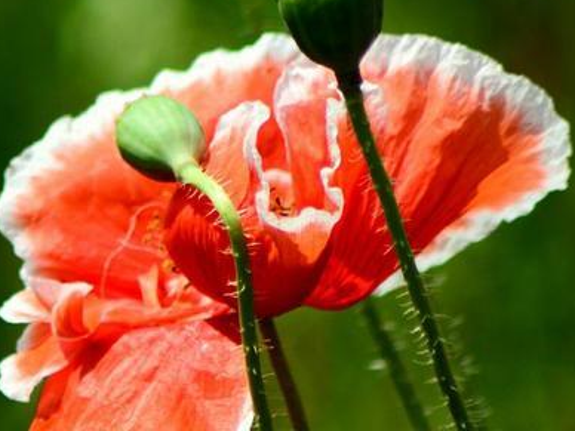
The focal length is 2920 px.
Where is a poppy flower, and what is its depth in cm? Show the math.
Pixel: (288, 199)
Edge pixels: (3, 363), (537, 88)
Apparent span = sqrt((537 - 3)**2 + (363 - 88)**2) = 601 px
Real span ~ 9.3 cm
Depth = focal length * real span / apparent span = 2920 * 9.3 / 601 = 45.2 cm
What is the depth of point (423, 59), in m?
0.458
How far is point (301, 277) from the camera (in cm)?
43.6
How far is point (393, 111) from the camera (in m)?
0.458
